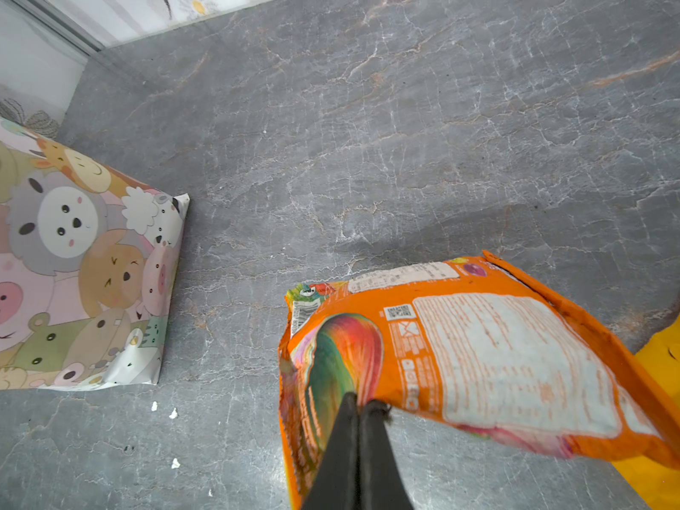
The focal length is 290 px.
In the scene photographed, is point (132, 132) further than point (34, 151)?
Yes

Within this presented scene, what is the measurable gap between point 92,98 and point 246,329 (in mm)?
561

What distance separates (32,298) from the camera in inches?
8.33

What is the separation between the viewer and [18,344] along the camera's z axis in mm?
215

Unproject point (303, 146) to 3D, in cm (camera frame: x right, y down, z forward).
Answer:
(-3.8, -11.1, 31.4)

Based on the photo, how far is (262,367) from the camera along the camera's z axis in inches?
10.85

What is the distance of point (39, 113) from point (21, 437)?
0.536 m

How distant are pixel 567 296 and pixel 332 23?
36.2 centimetres

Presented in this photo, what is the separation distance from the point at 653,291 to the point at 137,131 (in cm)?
61.9

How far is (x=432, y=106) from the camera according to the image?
259mm

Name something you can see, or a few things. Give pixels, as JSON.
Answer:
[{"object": "orange packet", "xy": [491, 353]}]

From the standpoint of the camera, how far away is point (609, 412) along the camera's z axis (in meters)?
0.087

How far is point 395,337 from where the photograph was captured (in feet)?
0.349

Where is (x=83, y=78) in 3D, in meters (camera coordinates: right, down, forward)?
(-0.502, -0.324, 0.590)

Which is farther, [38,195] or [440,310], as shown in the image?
[38,195]

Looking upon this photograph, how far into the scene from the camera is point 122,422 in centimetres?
33.6

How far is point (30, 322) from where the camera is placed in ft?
0.706

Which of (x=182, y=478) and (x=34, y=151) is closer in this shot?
(x=34, y=151)
